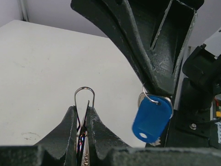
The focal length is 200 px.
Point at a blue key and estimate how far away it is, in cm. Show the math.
Location: (151, 119)
Opposite edges: (146, 143), (158, 96)
Size in the image = √((158 - 146)² + (143 - 96)²) = 49 px
Physical size ≈ 3.3 cm
Distance = focal length · physical size / size in the image = 200 · 3.3 / 49 = 13.5 cm
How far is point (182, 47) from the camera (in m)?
0.15
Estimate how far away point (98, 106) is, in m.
0.49
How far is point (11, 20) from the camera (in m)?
0.89
